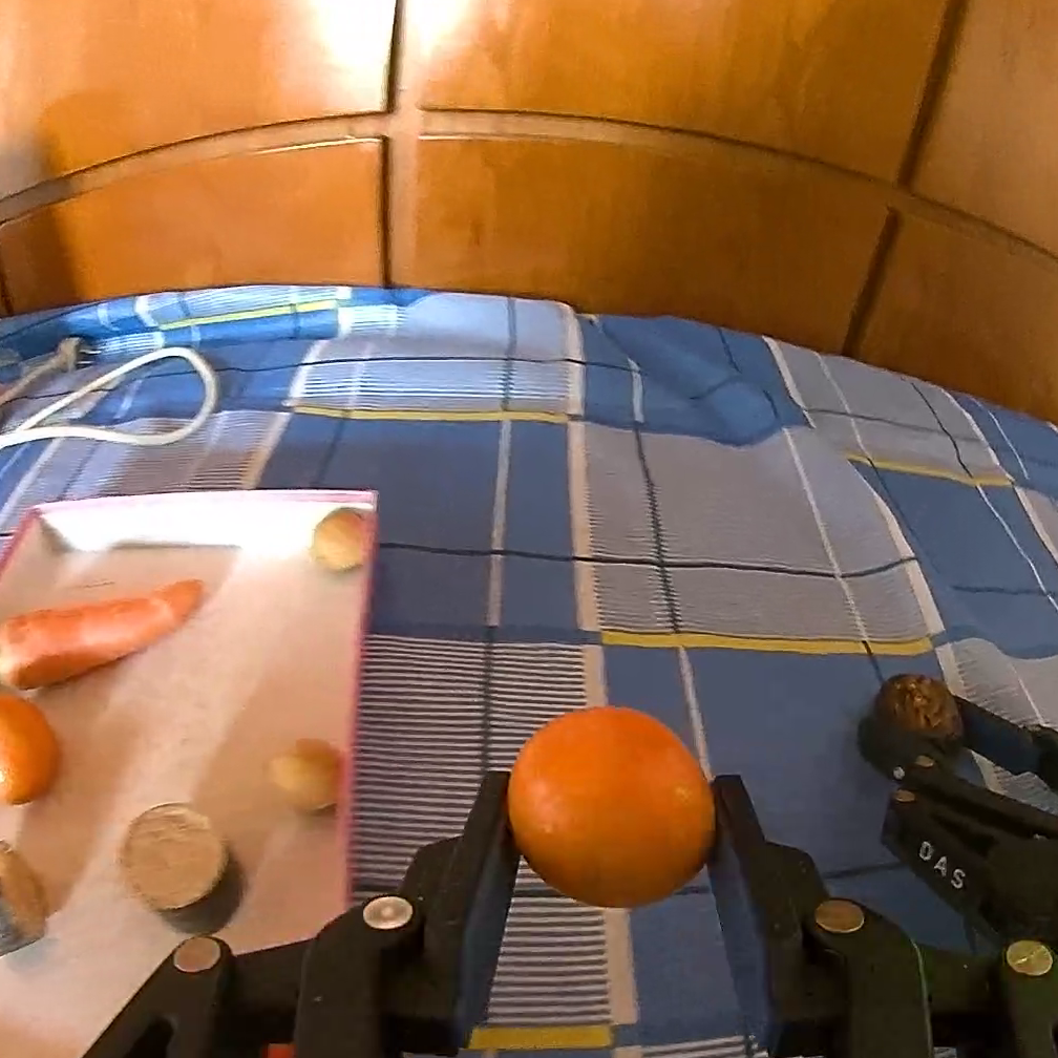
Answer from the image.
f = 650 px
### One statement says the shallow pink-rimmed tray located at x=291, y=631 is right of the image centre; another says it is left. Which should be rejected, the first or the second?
the first

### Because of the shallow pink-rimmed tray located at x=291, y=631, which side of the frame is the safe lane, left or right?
right

